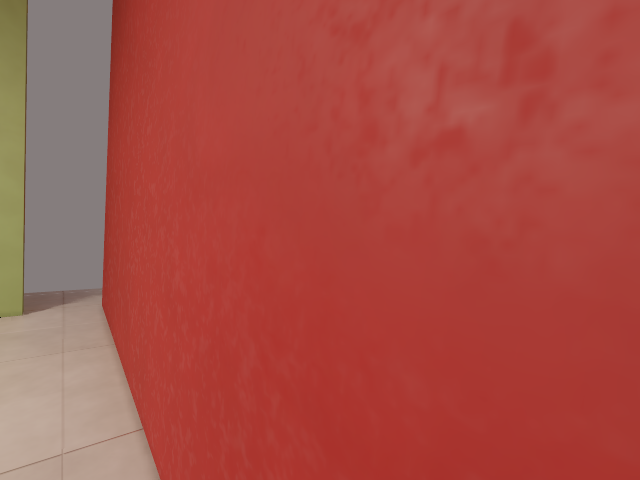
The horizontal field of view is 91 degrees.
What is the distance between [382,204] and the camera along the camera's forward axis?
1.252 ft

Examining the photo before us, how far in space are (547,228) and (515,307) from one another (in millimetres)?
70

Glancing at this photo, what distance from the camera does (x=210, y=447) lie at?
794 millimetres

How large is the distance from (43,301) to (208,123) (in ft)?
10.31

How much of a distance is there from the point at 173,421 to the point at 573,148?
1.25m

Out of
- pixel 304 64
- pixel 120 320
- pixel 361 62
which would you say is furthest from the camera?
pixel 120 320

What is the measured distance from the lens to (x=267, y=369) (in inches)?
23.01

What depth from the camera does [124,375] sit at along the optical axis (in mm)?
1826

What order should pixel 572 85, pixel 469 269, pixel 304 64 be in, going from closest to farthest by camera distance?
1. pixel 572 85
2. pixel 469 269
3. pixel 304 64

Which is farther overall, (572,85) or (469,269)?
(469,269)

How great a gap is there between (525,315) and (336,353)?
249 mm

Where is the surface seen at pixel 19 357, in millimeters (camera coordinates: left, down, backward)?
(1812, 709, -1913)

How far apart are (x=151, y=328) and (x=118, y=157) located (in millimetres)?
1486

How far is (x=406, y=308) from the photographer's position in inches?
13.87

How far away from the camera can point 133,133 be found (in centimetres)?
176.2

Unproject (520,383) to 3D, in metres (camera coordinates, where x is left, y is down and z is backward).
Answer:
(-0.167, 0.119, -0.264)

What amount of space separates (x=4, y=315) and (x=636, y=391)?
3.53 meters

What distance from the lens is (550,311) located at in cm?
24.9

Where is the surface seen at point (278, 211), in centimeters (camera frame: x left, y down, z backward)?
(7.4, -5.1, -56.5)

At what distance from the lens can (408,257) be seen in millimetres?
352

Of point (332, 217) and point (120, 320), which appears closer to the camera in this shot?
point (332, 217)

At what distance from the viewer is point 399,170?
0.36 meters

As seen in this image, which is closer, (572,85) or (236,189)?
(572,85)
